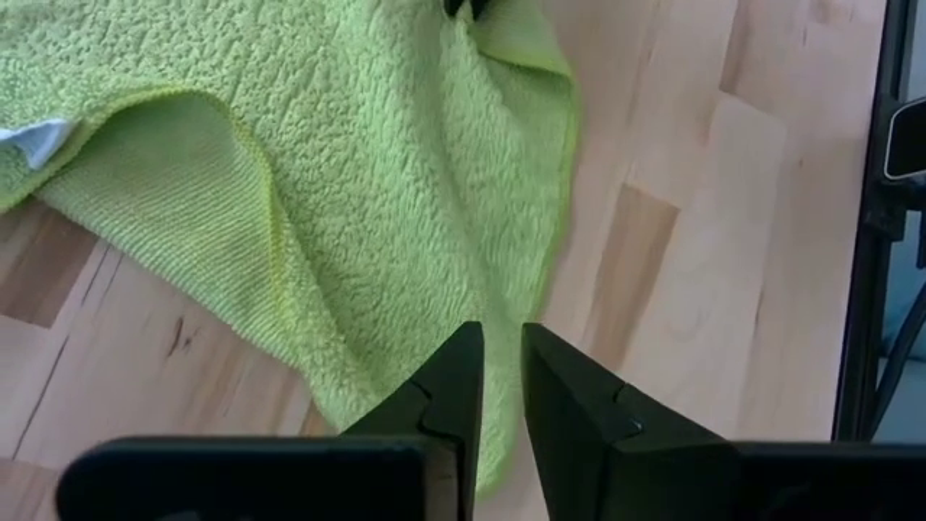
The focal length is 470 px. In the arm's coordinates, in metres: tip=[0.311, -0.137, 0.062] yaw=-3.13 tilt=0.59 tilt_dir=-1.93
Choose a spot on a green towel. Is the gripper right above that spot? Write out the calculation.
Green towel: pixel (313, 157)
Where the gripper would land: (452, 352)
Offset right in the picture ≈ -0.053 m
Offset up in the picture ≈ 0.071 m
Picture right, in the arm's axes = (cos(yaw), sin(yaw)) = (cos(-3.13), sin(-3.13)) = (-1.000, -0.012)
Picture up, in the arm's axes = (-sin(yaw), cos(yaw)) = (0.012, -1.000)
Move = offset right * picture right + offset up * picture up = -0.053 * (-1.000, -0.012) + 0.071 * (0.012, -1.000) = (0.054, -0.070) m
Target = tip + move = (0.311, -0.137) + (0.054, -0.070) = (0.365, -0.207) m
Length of the move = sqrt(0.054^2 + (-0.070)^2) = 0.088 m
Lined up (within 0.02 m)? 0.088 >= 0.02, so no
